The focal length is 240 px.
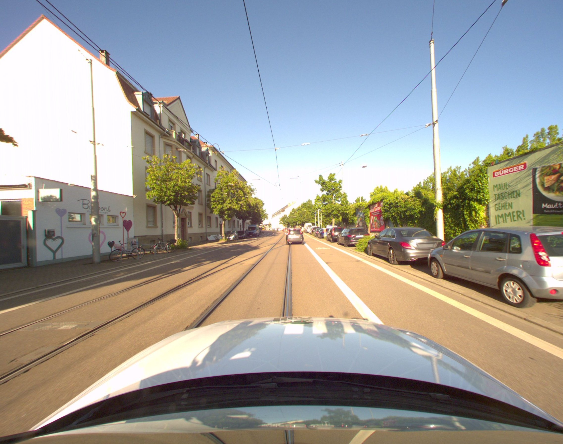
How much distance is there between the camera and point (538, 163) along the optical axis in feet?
23.7

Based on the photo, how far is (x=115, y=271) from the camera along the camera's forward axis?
1062 centimetres

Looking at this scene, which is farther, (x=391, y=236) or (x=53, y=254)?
(x=53, y=254)

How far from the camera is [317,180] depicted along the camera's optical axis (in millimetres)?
29162

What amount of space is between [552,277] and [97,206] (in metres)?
16.8

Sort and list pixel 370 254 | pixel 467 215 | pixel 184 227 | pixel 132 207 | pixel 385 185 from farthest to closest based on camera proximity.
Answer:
pixel 385 185 → pixel 184 227 → pixel 132 207 → pixel 370 254 → pixel 467 215

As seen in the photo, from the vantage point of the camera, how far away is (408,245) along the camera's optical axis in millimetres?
8342

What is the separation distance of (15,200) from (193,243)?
1644cm

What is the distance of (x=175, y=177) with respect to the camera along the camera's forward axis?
710 inches

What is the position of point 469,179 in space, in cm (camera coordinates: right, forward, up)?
(787, 978, 174)

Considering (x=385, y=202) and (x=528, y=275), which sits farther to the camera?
(x=385, y=202)

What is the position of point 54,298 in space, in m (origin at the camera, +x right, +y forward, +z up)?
(-5.60, 6.10, -1.87)

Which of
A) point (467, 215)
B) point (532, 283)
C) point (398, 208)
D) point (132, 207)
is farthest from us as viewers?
point (132, 207)

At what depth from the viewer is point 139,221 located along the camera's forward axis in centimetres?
1974

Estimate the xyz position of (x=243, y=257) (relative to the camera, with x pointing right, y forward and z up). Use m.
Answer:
(-2.14, 13.47, -1.94)

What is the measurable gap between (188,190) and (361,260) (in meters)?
15.7

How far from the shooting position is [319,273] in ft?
25.8

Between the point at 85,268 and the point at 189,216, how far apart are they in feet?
58.4

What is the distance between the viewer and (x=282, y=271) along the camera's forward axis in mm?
8509

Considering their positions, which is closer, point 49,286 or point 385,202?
point 49,286

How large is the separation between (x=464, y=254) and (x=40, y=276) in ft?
47.4

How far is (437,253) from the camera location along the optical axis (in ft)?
21.8

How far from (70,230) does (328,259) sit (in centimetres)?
1404
